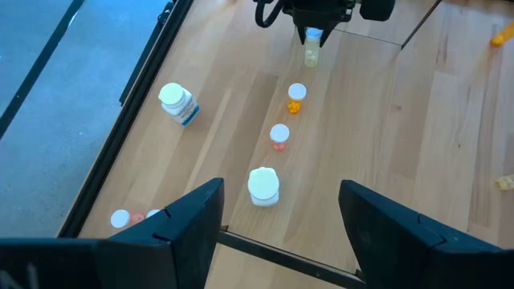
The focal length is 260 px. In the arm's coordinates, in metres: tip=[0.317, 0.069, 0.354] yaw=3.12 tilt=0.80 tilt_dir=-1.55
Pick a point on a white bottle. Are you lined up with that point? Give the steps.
White bottle: pixel (179, 103)
Going straight down, the gripper lands at: (275, 250)
Offset right in the picture ≈ -0.153 m
Offset up in the picture ≈ 0.221 m
Picture right, in the arm's axes = (cos(yaw), sin(yaw)) = (cos(3.12), sin(3.12)) = (-1.000, 0.022)
Picture up, in the arm's axes = (-sin(yaw), cos(yaw)) = (-0.022, -1.000)
Move = offset right · picture right + offset up · picture up = -0.153 · (-1.000, 0.022) + 0.221 · (-0.022, -1.000) = (0.148, -0.224) m
Goal = tip + move = (0.317, 0.069) + (0.148, -0.224) = (0.465, -0.155) m
Length of the move = √(0.148² + (-0.224)²) = 0.268 m
Lined up (within 0.02 m)? 0.268 ≥ 0.02, so no
